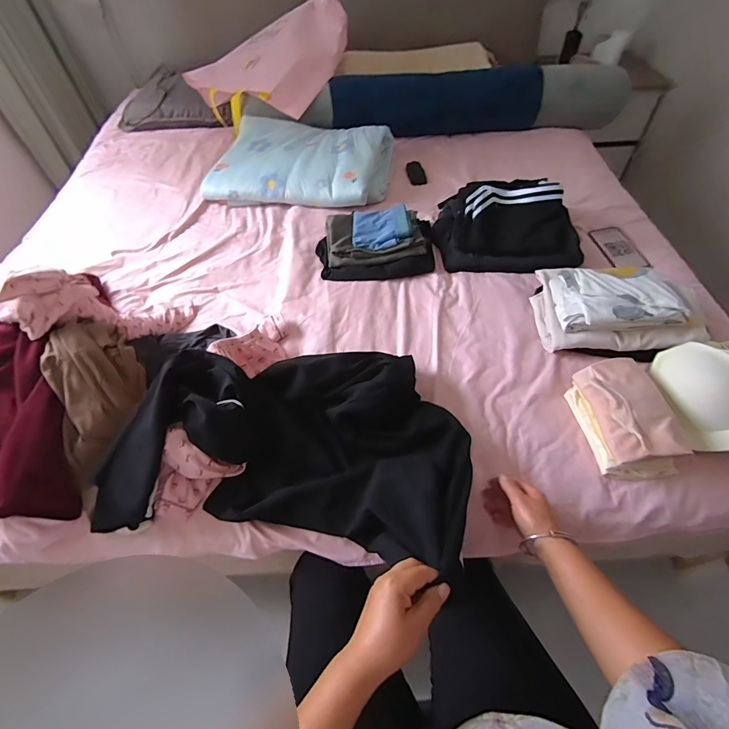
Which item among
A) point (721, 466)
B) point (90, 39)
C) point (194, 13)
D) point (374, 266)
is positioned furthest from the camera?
point (90, 39)

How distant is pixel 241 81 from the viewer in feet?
4.33

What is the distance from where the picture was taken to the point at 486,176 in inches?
47.80

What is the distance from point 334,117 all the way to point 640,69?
1.44 meters

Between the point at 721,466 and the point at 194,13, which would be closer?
the point at 721,466

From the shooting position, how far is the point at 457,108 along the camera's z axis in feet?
4.33

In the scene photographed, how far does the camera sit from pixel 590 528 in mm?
607

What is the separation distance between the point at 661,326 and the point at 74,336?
3.493 feet

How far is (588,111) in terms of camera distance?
1.28 metres

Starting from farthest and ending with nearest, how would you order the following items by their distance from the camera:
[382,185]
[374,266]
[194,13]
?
[194,13] → [382,185] → [374,266]

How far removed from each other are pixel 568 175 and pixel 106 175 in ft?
4.77

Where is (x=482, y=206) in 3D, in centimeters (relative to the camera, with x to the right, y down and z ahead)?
(28.0, -37.6, 94.0)

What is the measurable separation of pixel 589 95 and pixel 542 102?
13.8 cm

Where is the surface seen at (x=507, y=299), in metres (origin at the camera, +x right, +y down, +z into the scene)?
(0.317, -0.144, 0.875)

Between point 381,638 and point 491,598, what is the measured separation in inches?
10.99

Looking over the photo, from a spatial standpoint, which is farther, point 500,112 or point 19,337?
point 500,112

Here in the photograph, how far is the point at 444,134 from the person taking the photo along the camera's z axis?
54.38 inches

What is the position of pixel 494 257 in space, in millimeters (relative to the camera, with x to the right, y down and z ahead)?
(312, -257, 948)

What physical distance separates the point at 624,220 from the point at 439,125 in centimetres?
69.7

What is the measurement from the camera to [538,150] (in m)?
1.23

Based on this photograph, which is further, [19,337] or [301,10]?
[301,10]

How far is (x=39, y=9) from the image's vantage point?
1.58m

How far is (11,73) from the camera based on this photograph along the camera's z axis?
1.50 metres
